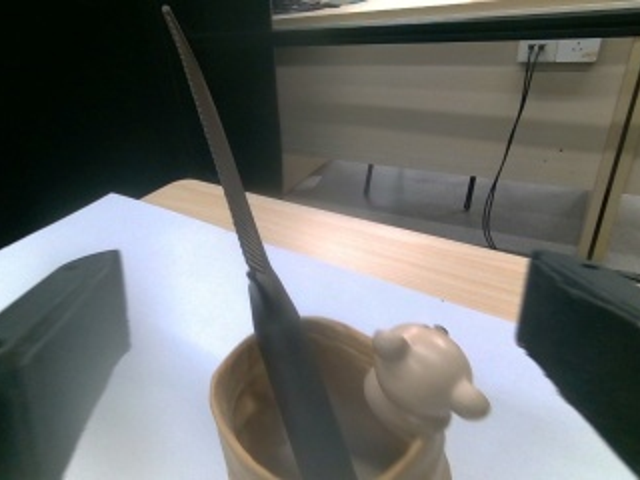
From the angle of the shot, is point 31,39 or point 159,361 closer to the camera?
point 159,361

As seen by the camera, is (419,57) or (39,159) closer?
(39,159)

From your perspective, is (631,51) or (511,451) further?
(631,51)

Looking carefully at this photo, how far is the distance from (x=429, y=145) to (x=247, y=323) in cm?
126.1

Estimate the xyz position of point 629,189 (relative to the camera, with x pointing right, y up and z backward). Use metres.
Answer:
(0.813, 0.135, -1.215)

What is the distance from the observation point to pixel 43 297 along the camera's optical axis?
0.210 feet

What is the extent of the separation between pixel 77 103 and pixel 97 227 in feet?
3.12

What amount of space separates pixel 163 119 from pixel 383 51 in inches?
29.03

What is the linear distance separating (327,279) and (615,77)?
3.689 ft

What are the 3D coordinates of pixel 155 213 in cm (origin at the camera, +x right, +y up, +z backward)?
(-17.3, 2.8, -44.2)

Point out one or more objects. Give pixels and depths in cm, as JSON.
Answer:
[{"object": "little tan bear", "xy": [421, 387], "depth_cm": 12.2}]

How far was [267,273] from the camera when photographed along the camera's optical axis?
0.521 ft

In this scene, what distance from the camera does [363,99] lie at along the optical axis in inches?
57.66

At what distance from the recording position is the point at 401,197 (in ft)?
6.05

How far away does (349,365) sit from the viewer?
0.17 metres

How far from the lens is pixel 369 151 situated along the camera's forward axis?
1557mm

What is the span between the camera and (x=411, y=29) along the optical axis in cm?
91.9

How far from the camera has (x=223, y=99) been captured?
1.28 metres
